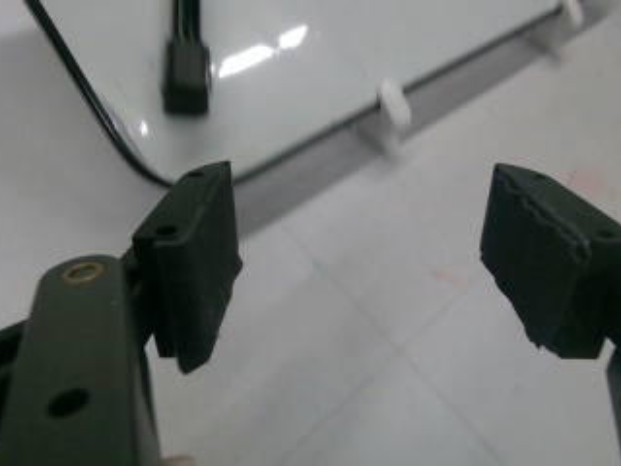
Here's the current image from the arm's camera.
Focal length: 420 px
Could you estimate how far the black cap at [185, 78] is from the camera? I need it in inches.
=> That's 6.0 in.
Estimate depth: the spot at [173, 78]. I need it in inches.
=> It's 5.9 in away.
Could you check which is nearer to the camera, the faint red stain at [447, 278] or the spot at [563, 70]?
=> The faint red stain at [447, 278] is closer.
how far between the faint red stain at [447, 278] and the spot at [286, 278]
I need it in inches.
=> Around 2.8 in, point to point.
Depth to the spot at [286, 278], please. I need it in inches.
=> Maybe 7.1 in.
